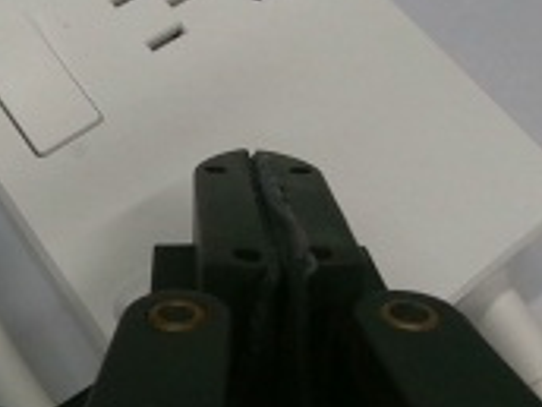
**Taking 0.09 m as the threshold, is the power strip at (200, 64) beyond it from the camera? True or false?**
True

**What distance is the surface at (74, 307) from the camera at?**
0.111 m

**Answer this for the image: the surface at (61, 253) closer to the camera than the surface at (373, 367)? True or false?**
False

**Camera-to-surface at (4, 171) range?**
0.116 m

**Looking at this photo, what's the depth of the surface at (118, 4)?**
0.135 m

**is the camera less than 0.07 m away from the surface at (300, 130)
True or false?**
False

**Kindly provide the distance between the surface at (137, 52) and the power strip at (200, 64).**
0.012 m

